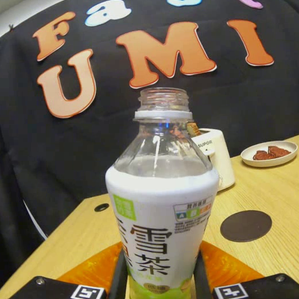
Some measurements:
The bottle at (161,219) — depth?
Options: 7.5 cm | 4.2 cm
Answer:
7.5 cm
Can you tell how far the spot at pixel (42,163) is from the camera?
Options: 73.5 cm | 105.3 cm
Answer:
73.5 cm
Estimate, in the real 3D scene, the distance from the spot at pixel (245,130) to the bottle at (161,219).
Options: 99.2 cm | 145.5 cm | 67.6 cm | 213.5 cm
Answer:
67.6 cm
What depth does the camera see the spot at pixel (204,125) at?
Options: 64.6 cm | 124.7 cm
Answer:
64.6 cm
Depth check: is the spot at pixel (207,266) in front of the spot at pixel (97,174) from the camera's point of view?
Options: No | Yes
Answer:
Yes
Estimate the camera's range to the spot at pixel (77,55).
Options: 128.2 cm | 91.1 cm | 64.8 cm | 180.4 cm
Answer:
64.8 cm
Depth of the spot at pixel (127,195) from the viewer?
Options: 16.1 cm | 7.7 cm
Answer:
7.7 cm
